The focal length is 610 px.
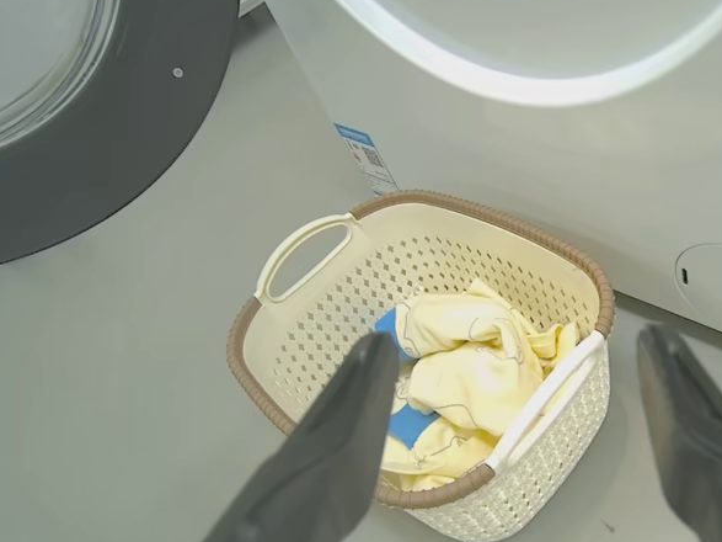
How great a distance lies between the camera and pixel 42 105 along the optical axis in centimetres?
53.0

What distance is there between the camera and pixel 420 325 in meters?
0.52

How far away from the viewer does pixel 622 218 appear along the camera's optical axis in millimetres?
467

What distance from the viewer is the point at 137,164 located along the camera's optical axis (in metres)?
0.59

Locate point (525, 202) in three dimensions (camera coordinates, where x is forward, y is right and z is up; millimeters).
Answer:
(561, 152, 66)

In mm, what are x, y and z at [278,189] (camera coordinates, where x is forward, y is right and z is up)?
(1017, -122, 126)

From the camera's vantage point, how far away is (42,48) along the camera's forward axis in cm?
51.6

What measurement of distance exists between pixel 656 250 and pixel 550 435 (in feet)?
0.61

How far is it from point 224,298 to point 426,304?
0.42 metres

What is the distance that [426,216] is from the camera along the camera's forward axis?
0.59m

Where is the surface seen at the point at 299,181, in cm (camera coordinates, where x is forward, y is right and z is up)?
(100.8, -9.0, 13.8)

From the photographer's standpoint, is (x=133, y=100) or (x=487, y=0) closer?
(x=487, y=0)

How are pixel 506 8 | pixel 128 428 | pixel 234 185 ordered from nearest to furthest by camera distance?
pixel 506 8, pixel 128 428, pixel 234 185

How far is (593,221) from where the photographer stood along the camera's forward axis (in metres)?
0.50

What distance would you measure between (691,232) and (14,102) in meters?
0.51

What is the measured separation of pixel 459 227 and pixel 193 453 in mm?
380

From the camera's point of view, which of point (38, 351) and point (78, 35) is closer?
point (78, 35)

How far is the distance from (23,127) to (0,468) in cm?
48.1

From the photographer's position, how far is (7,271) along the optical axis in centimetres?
119.9

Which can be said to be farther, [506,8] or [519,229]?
[519,229]

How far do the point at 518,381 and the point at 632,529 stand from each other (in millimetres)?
155

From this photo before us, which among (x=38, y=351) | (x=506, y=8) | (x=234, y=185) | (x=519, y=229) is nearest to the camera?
(x=506, y=8)

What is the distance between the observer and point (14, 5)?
1.637 ft
